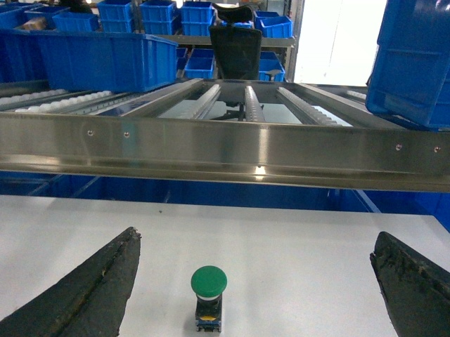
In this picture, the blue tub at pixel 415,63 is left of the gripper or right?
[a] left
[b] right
[b]
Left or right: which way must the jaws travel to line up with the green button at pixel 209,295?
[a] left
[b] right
[a]
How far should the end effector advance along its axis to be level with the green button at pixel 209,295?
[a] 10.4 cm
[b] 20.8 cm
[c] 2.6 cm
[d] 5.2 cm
[a]
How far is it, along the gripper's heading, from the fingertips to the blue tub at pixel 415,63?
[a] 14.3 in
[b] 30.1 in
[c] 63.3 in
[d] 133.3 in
[a]
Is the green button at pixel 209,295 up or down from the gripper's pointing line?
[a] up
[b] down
[b]
